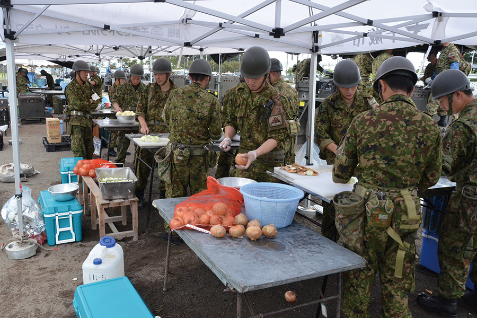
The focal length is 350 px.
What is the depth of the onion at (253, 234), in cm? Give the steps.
Opposite edges: (245, 233), (261, 233)
Actual span ≈ 11.1 cm
Apparent span = 261 - 245 = 16 px
Depth = focal length × actual span / apparent span = 350 × 11.1 / 16 = 242.8 cm
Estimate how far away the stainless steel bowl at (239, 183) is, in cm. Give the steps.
Opposite edges: (218, 179), (255, 182)
Actual span ≈ 34.9 cm
Apparent span = √((255 - 218)² + (182 - 179)²) = 37 px
Depth = focal length × actual span / apparent span = 350 × 34.9 / 37 = 330.1 cm
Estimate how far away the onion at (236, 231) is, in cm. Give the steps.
Opposite edges: (228, 230), (244, 230)
Actual span ≈ 11.1 cm
Apparent span = 244 - 228 = 16 px
Depth = focal length × actual span / apparent span = 350 × 11.1 / 16 = 242.8 cm
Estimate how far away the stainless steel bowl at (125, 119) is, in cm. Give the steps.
Opposite edges: (117, 119), (135, 119)
Actual span ≈ 34.0 cm
Apparent span = 135 - 117 = 18 px
Depth = focal length × actual span / apparent span = 350 × 34.0 / 18 = 661.1 cm
